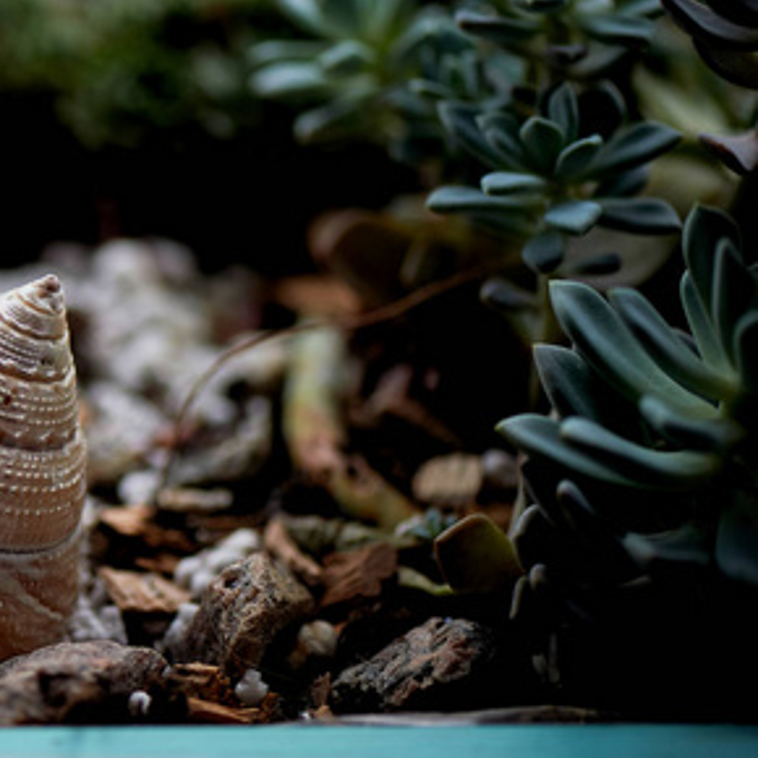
the succulent plant @ <558, 173> range from camera: 0.269 m
the pointed succulent leaf @ <639, 458> depth estimate: 0.225 m
est. distance the green succulent leaf @ <615, 348> to the spot at <693, 550>: 0.030 m
